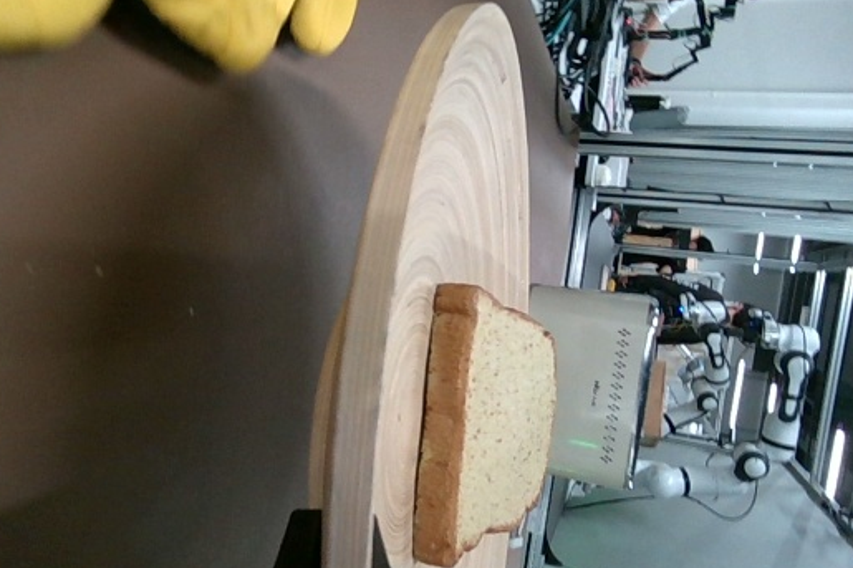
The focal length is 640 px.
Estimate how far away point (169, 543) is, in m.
0.234
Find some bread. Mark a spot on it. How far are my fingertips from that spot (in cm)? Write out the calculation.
Where the fingertips would meet: pixel (337, 549), depth ≈ 16.4 cm
Bread: pixel (492, 356), depth ≈ 21.9 cm
Ahead = object depth - fingertip depth = 21.9 - 16.4 = 5.5 cm
Right of the fingertips ≈ 4.9 cm
Down from the fingertips ≈ -4.5 cm
Straight-line distance = √(ahead² + right² + down²) = √(5.5² + 4.9² + (-4.5)²) = 8.6 cm
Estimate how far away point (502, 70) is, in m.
0.219
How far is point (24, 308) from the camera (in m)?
0.166
